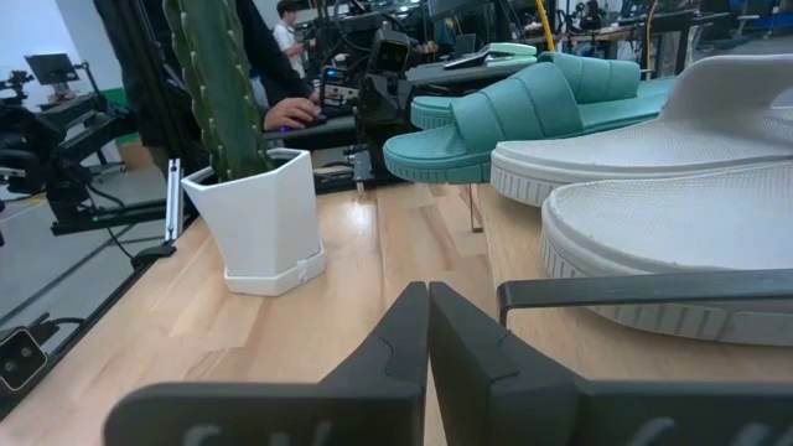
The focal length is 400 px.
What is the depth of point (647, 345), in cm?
12.7
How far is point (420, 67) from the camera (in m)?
1.178
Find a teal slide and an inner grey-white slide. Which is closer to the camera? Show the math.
Teal slide: at (518, 112), depth ≈ 26.2 cm
Inner grey-white slide: at (720, 130), depth ≈ 22.5 cm
Compare the depths: 22.5 < 26.2
Answer: inner grey-white slide
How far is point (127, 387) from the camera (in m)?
0.358
